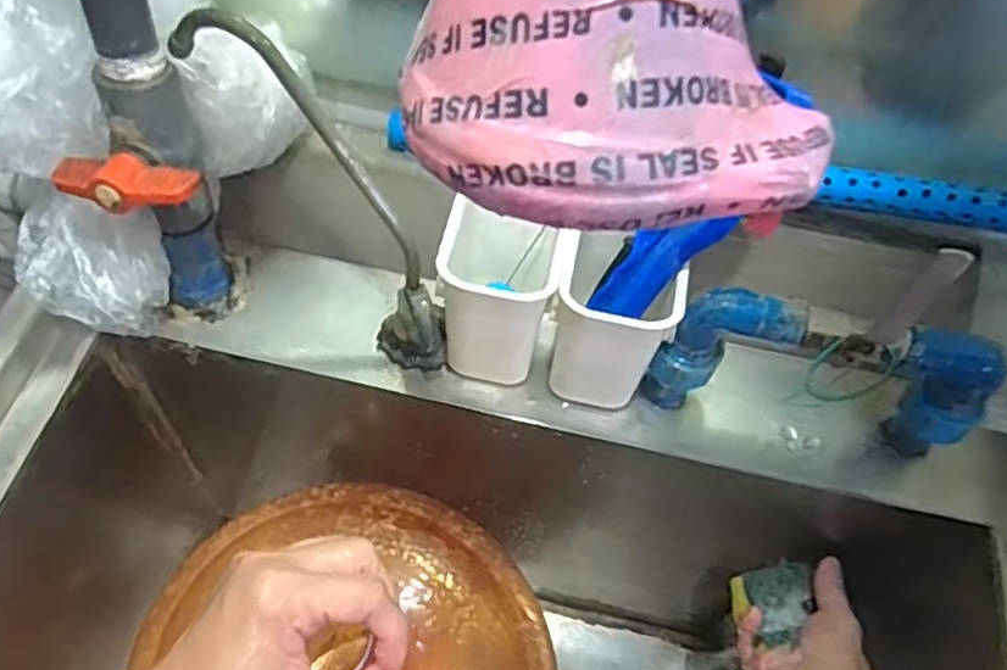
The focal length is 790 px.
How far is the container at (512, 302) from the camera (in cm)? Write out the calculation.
Edge pixels: (515, 218), (466, 379)
Real size ≈ 10.8 cm
Size in pixels = √((515 − 466)² + (379 − 218)²) = 168 px
Distance from the camera = focal length × real size / size in pixels = 790 × 10.8 / 168 = 50.8 cm
